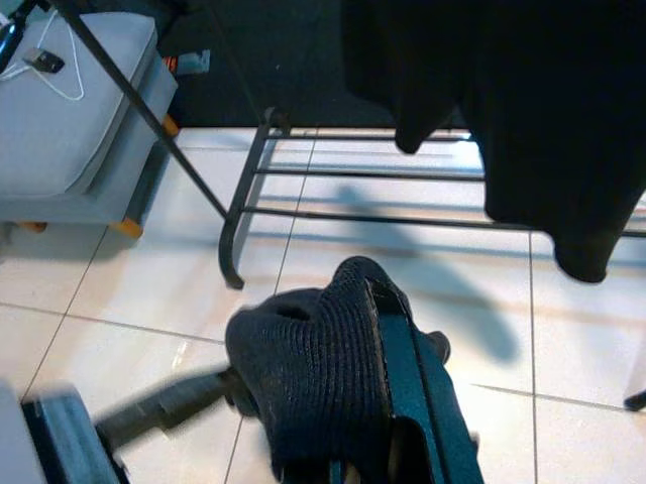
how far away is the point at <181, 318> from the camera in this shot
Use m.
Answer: 0.982 meters
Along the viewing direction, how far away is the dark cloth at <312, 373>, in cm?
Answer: 7.2 centimeters
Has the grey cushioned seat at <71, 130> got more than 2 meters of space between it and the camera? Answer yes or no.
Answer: No
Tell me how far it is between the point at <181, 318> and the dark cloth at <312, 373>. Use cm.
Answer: 98.9 centimeters
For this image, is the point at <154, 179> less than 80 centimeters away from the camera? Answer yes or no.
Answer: No
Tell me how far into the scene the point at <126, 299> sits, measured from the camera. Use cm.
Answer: 103.7 centimeters
